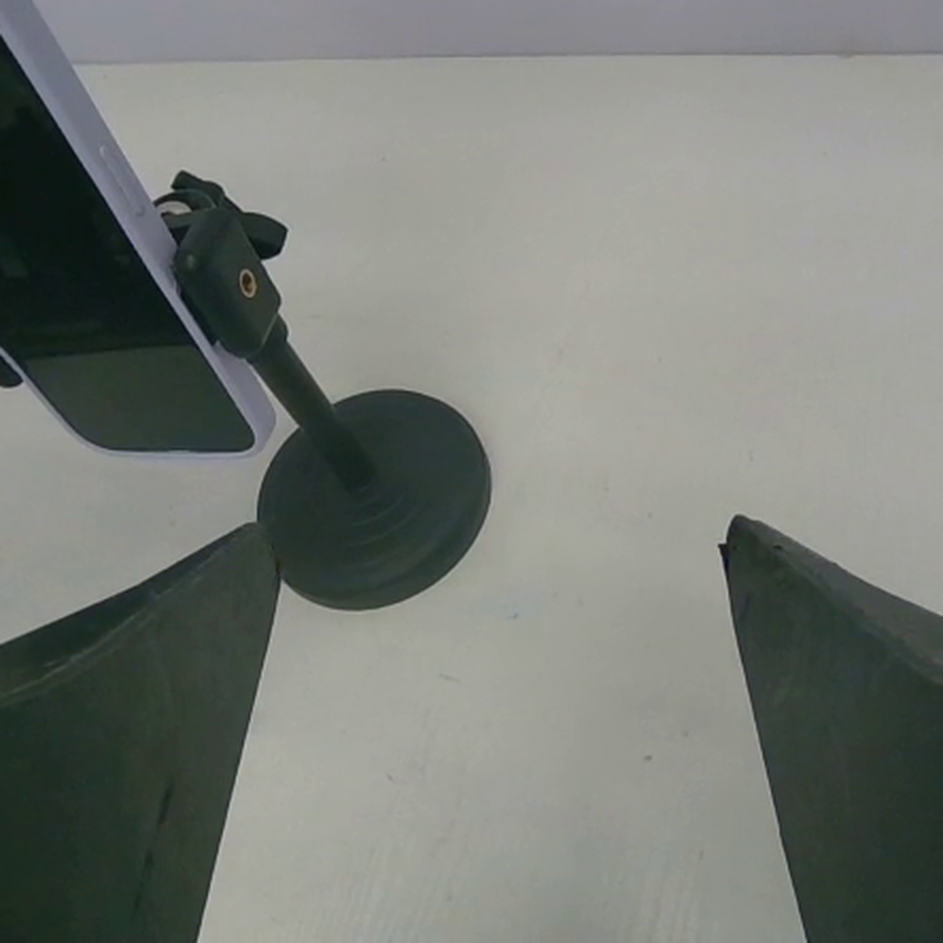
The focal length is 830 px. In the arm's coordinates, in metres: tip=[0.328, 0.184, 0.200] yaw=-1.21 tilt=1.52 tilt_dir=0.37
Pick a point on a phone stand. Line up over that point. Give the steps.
Phone stand: pixel (372, 502)
Going straight down, the gripper lands at: (626, 796)
Gap right in the picture ~ -0.100 m
Gap up in the picture ~ 0.125 m
Picture right, in the arm's axes = (cos(yaw), sin(yaw)) = (cos(-1.21), sin(-1.21)) = (0.353, -0.936)
Picture up, in the arm's axes = (-sin(yaw), cos(yaw)) = (0.936, 0.353)
Move = gap right * picture right + gap up * picture up = -0.100 * (0.353, -0.936) + 0.125 * (0.936, 0.353) = (0.082, 0.138) m
New position = tip + move = (0.328, 0.184) + (0.082, 0.138) = (0.410, 0.322) m
Distance to move = sqrt(0.082**2 + 0.138**2) = 0.161 m
Already lined up (within 0.02 m)? 0.161 >= 0.02, so no
